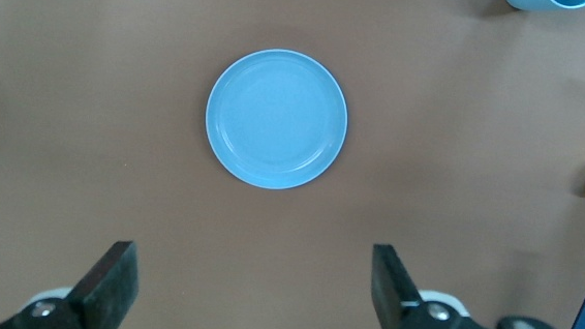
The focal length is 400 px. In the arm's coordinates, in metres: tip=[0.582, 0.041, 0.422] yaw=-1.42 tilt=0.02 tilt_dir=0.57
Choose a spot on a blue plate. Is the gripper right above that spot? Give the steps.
Blue plate: at (276, 118)
Where the gripper would land: (277, 121)
Error right in the image ≈ 0.000 m
Error up in the image ≈ 0.004 m
Image right, in the arm's axes = (cos(yaw), sin(yaw)) = (cos(-1.42), sin(-1.42)) = (0.150, -0.989)
Image up, in the arm's axes = (-sin(yaw), cos(yaw)) = (0.989, 0.150)
Move = error right * image right + error up * image up = 0.000 * (0.150, -0.989) + 0.004 * (0.989, 0.150) = (0.004, 0.001) m
Goal = tip + move = (0.582, 0.041) + (0.004, 0.001) = (0.586, 0.042) m
Length of the move = sqrt(0.004^2 + 0.001^2) = 0.004 m
Lined up (within 0.02 m)? 0.004 < 0.02, so yes
